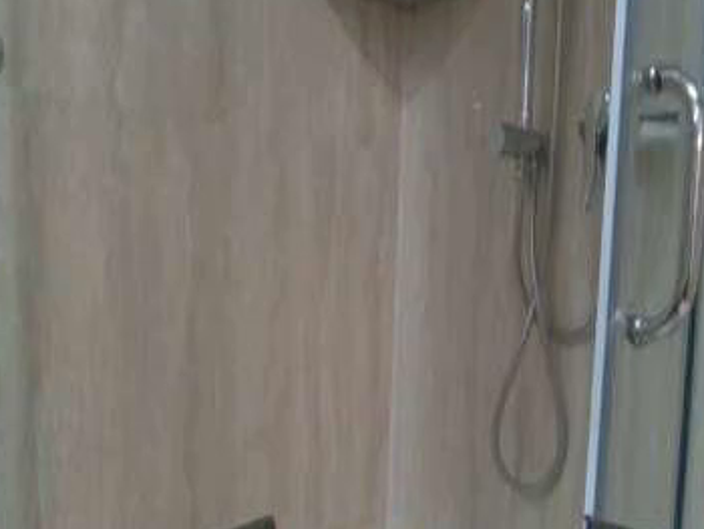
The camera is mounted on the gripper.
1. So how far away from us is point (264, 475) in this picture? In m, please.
1.22 meters
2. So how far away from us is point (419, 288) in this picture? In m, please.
1.30 meters
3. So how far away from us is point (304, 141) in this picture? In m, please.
1.25 meters
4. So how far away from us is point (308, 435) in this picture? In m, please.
1.27 meters
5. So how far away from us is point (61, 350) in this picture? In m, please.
1.03 meters
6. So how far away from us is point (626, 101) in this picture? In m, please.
0.48 meters
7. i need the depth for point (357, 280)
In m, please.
1.32 meters
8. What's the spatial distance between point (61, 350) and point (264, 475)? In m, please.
0.39 meters
